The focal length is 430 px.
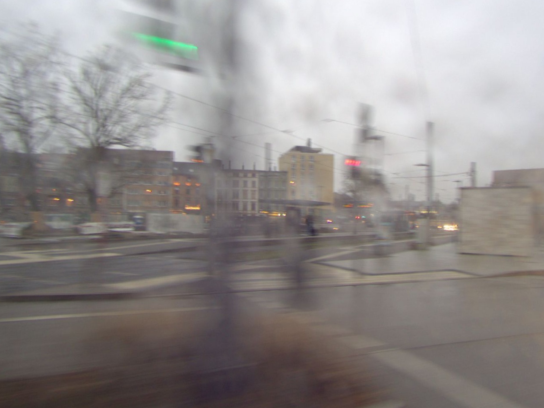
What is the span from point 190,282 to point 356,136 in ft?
19.2

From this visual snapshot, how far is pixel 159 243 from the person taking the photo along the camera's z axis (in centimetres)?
2099

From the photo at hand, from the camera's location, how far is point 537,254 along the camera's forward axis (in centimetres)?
1766

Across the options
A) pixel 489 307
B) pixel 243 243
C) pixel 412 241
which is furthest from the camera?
pixel 412 241

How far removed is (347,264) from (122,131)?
37307 millimetres

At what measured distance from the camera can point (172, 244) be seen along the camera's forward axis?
67.0ft

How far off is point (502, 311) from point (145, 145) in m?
47.2

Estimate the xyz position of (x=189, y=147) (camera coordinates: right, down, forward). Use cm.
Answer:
(-226, -147, 1161)

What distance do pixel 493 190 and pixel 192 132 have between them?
539 inches

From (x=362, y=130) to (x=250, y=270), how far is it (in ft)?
30.7

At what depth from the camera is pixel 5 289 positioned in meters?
8.97

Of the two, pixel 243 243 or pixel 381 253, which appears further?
pixel 381 253

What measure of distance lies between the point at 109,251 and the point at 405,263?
464 inches

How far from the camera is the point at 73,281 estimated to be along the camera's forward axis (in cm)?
905

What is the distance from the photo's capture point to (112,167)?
52654 millimetres

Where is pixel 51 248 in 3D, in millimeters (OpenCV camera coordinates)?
(-8296, 1619, 15805)

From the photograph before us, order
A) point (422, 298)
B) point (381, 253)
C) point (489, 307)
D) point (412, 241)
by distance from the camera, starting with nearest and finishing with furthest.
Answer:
point (422, 298) → point (381, 253) → point (489, 307) → point (412, 241)

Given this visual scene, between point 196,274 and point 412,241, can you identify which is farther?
point 412,241

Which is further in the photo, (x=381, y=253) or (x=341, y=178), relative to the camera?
(x=381, y=253)

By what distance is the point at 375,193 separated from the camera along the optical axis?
683 inches

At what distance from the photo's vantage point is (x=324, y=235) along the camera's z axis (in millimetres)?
35138

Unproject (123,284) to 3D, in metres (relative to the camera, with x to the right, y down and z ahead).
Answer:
(-3.33, 1.74, 9.41)

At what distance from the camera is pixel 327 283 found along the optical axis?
33.6 feet
